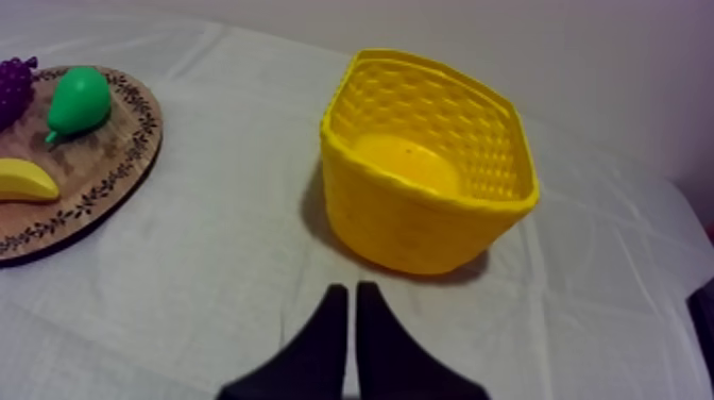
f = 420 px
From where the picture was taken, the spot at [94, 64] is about 44.1 cm away.
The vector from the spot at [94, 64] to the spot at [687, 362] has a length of 84.4 cm.
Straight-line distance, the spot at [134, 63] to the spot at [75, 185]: 23.7 cm.
